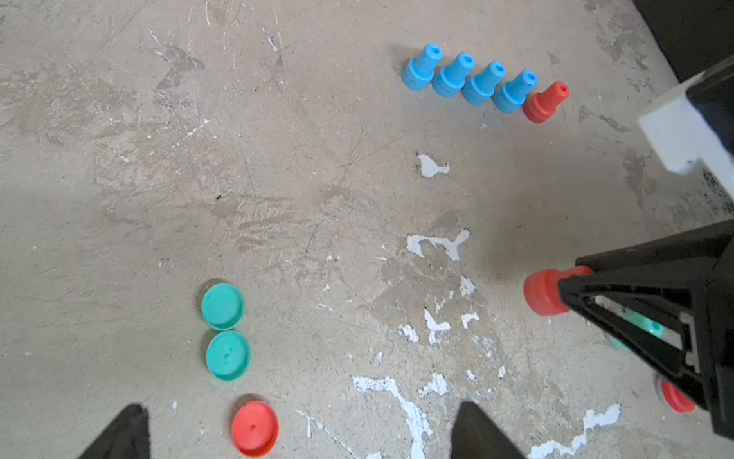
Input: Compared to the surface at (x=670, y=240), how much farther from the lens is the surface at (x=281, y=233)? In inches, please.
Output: approximately 1.9 inches
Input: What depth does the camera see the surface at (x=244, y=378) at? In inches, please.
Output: approximately 10.2 inches
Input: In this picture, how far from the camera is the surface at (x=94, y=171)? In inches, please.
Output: approximately 10.1 inches
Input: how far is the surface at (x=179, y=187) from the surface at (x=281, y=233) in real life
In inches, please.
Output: approximately 3.0 inches
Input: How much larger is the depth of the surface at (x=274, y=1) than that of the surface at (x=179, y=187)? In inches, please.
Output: approximately 3.8 inches
